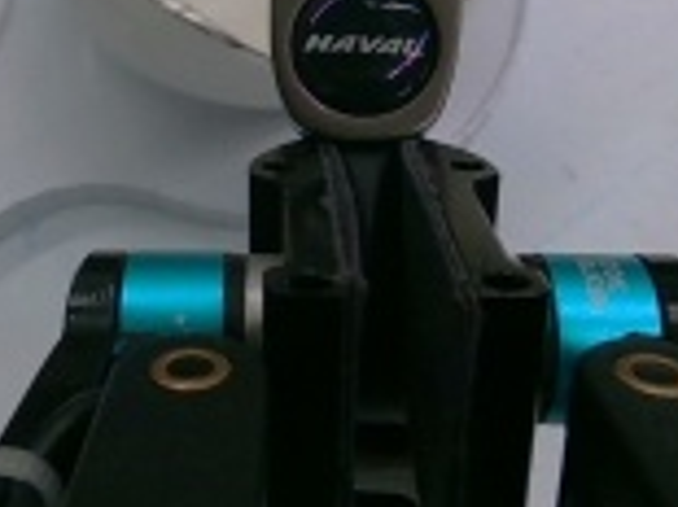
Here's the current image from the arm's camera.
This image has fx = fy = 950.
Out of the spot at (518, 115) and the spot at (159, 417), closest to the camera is the spot at (159, 417).
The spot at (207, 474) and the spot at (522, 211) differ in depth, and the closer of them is the spot at (207, 474).
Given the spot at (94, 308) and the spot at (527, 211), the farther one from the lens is the spot at (527, 211).
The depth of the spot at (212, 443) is 6.5 cm.
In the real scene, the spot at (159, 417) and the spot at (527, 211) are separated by 24.2 cm, point to point.
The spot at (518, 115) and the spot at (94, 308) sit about 24.0 cm from each other.
